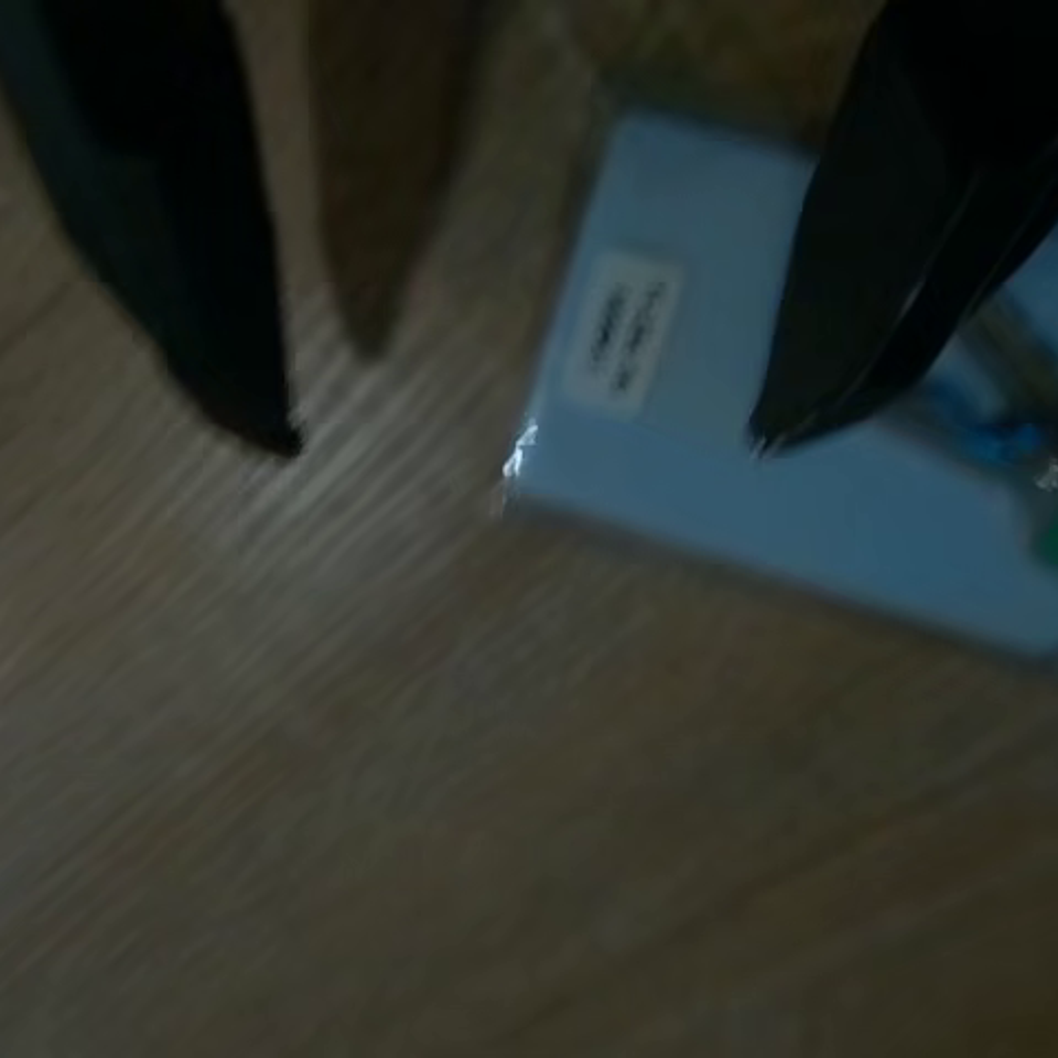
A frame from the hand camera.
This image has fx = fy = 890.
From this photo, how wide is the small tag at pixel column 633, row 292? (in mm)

In reality, the small tag at pixel column 633, row 292 is 12 millimeters wide.

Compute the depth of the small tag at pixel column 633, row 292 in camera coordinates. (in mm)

From where the picture was taken, the small tag at pixel column 633, row 292 is about 114 millimeters away.

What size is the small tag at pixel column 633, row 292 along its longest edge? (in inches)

Measured end to end, the small tag at pixel column 633, row 292 is approximately 0.8 inches.

